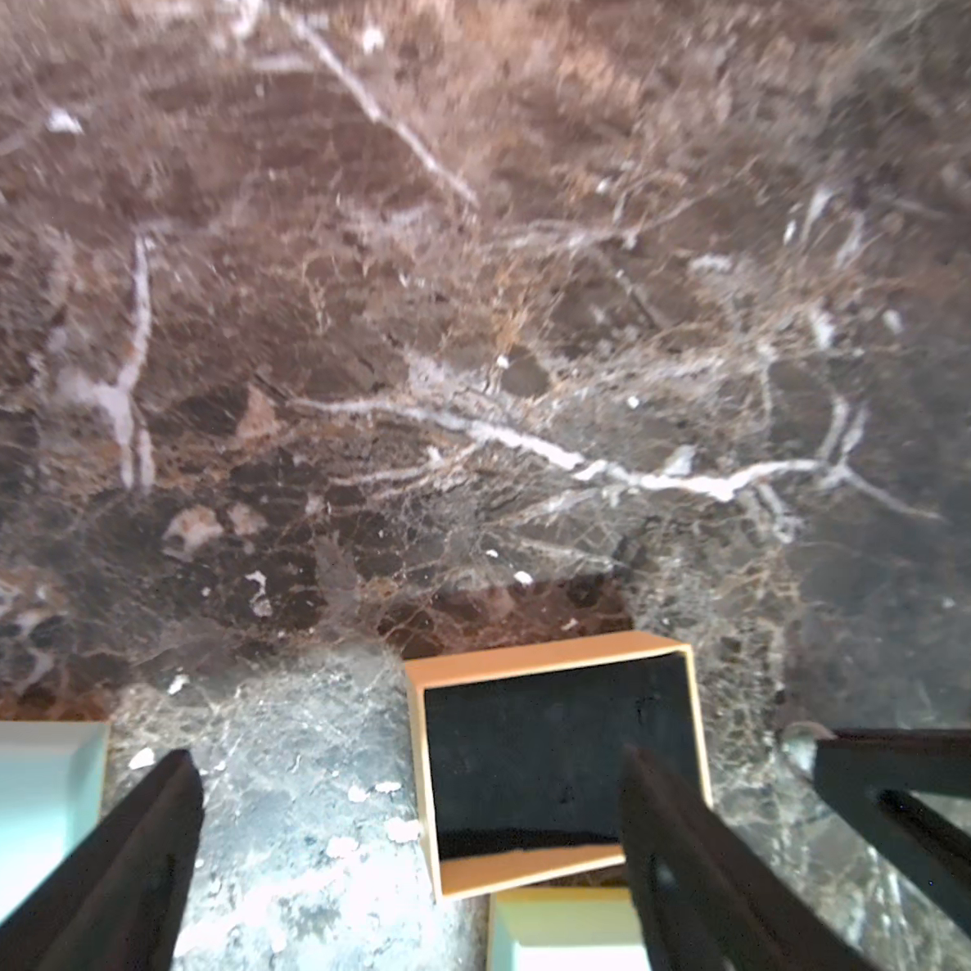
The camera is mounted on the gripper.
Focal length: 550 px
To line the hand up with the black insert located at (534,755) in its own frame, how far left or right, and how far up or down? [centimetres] 3.5 to the right, 4.6 down
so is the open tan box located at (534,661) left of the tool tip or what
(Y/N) N
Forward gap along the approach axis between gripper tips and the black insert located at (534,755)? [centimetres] 3.9
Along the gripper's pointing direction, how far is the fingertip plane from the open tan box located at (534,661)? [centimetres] 5.1
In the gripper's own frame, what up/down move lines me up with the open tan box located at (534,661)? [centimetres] 2.6 down
